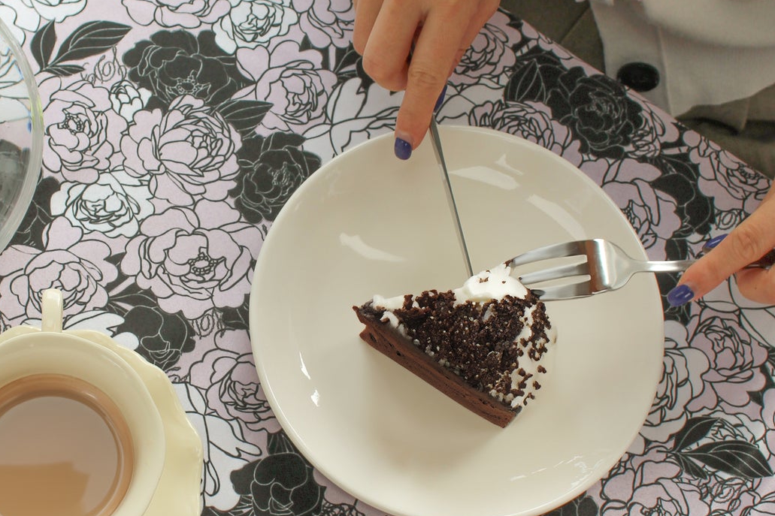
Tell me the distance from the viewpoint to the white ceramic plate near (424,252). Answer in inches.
It's 25.4 in away.
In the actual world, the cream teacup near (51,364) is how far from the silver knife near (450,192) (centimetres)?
approx 21.8 cm
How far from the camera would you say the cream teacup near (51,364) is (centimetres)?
Approximately 58.7 cm.
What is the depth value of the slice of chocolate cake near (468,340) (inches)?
23.7 in.
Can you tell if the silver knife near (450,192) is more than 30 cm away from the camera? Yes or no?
yes
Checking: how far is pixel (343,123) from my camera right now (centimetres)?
That's 66.1 cm.
